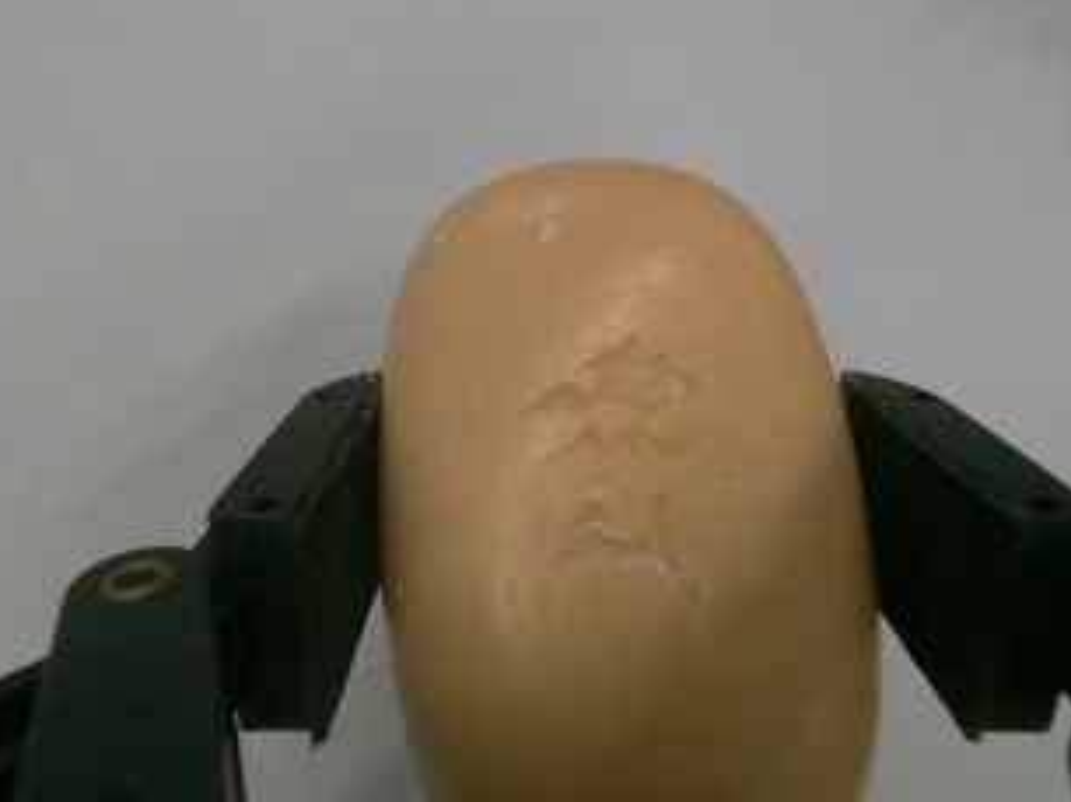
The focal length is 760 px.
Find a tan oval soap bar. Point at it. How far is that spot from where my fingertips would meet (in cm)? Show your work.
Where the fingertips would meet: at (597, 432), depth ~ 11.4 cm
Tan oval soap bar: at (628, 558), depth ~ 7.5 cm
Ahead = object depth - fingertip depth = 7.5 - 11.4 = -3.9 cm
Right of the fingertips ~ 0.0 cm
Down from the fingertips ~ 1.0 cm
Straight-line distance = sqrt(ahead**2 + right**2 + down**2) = sqrt((-3.9)**2 + 0.0**2 + 1.0**2) = 4.0 cm
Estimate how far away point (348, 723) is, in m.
0.13
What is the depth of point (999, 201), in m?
0.18
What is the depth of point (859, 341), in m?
0.17
